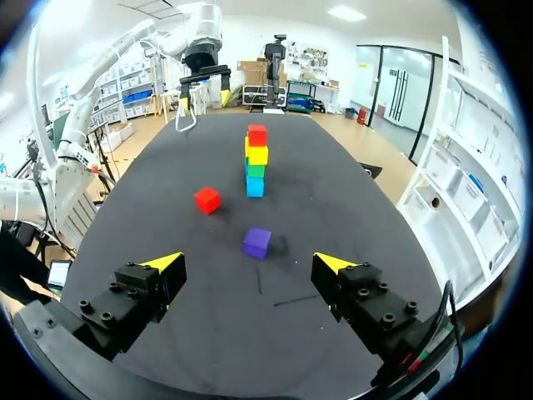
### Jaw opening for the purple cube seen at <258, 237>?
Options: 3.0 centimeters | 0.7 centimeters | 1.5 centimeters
3.0 centimeters

